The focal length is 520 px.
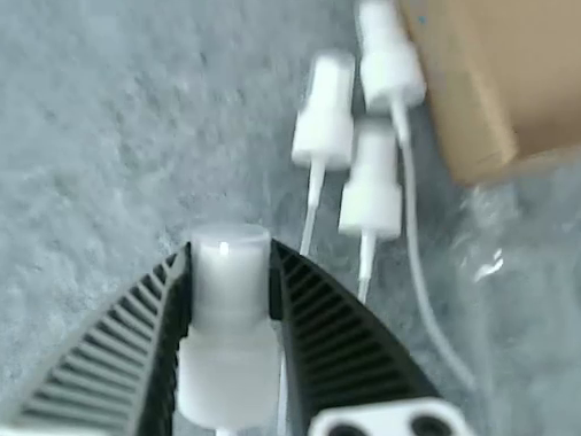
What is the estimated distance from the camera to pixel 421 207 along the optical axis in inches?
8.02

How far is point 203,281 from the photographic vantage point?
0.126 meters

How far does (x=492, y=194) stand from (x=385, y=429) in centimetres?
15.1

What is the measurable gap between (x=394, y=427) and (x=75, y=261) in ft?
0.566

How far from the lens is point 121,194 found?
0.216 meters

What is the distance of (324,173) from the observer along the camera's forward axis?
20.7 cm

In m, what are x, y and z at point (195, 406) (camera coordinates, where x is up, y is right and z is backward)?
(-0.048, -0.024, -0.131)

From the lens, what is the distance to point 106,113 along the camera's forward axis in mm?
221

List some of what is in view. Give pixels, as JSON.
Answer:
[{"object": "cardboard box", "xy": [517, 28]}]

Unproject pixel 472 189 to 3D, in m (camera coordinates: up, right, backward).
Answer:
(0.011, 0.071, -0.208)

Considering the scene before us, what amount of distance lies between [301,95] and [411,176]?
0.057 meters

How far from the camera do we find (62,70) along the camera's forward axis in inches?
8.83

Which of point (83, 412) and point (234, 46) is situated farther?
point (234, 46)

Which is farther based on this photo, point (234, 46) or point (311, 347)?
point (234, 46)

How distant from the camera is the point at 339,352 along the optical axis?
9.9 cm

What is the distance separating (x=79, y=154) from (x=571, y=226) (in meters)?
0.201

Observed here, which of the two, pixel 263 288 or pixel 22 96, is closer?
pixel 263 288

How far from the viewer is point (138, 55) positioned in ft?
0.733
